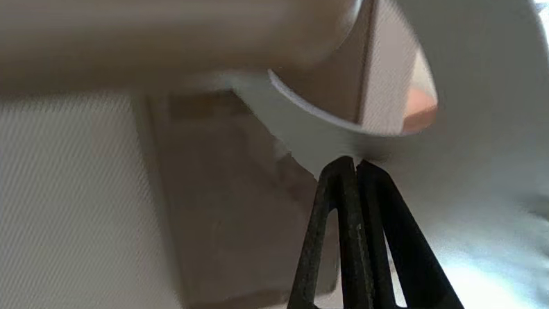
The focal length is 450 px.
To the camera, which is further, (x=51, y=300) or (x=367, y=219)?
(x=51, y=300)

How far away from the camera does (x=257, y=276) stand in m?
0.23

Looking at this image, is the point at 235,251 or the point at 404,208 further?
the point at 235,251

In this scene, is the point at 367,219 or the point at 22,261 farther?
the point at 22,261

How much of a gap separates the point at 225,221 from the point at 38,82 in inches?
5.08

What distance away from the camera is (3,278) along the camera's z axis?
7.54 inches

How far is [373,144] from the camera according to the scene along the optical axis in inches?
4.98

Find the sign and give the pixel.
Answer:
[494, 164]

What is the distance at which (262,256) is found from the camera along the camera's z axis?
0.22 metres

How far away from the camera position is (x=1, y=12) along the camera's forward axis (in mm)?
73

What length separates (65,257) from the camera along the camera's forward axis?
193 millimetres

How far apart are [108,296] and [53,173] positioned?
0.07 m

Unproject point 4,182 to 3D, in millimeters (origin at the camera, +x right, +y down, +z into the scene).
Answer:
(-94, 10, 167)

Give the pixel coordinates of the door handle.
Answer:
(78, 32)

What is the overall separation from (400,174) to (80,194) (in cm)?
12.1

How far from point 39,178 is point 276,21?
12.1 cm

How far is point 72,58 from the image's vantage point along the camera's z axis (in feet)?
0.25

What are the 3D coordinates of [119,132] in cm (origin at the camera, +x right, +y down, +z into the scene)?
(-5.4, -0.7, 16.6)

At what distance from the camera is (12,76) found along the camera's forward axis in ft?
0.25
